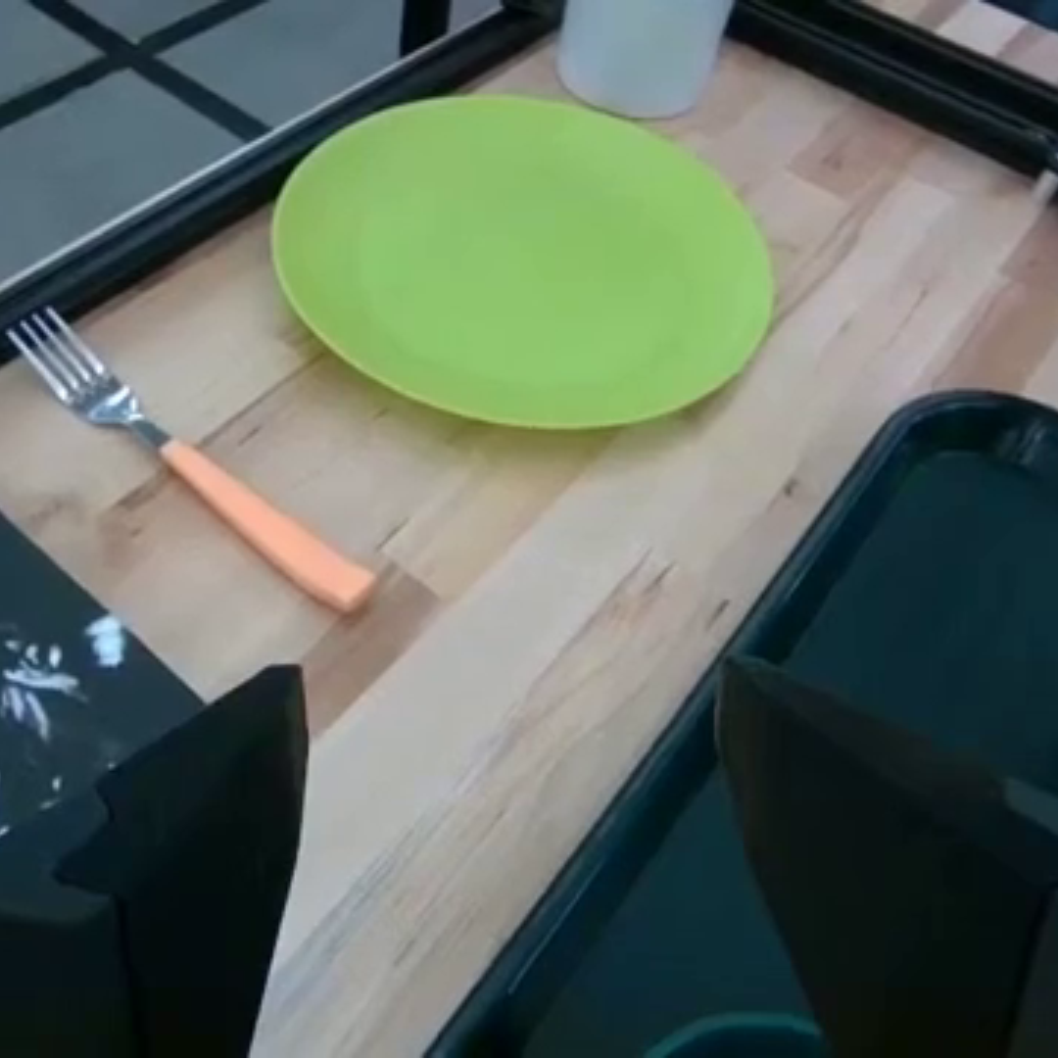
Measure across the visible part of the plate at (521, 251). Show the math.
Physical size ≈ 25.5 cm
Edge pixels: (274, 263), (768, 263)
Apparent size = 768 − 274 = 494 px
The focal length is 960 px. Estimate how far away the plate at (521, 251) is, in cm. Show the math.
Depth = focal length × physical size / apparent size = 960 × 25.5 / 494 = 49.6 cm
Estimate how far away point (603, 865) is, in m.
0.313
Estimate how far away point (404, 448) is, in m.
0.426
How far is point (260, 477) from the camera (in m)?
0.411
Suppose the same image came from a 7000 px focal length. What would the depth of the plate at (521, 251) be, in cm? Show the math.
Depth = focal length × physical size / apparent size = 7000 × 25.5 / 494 = 361.3 cm
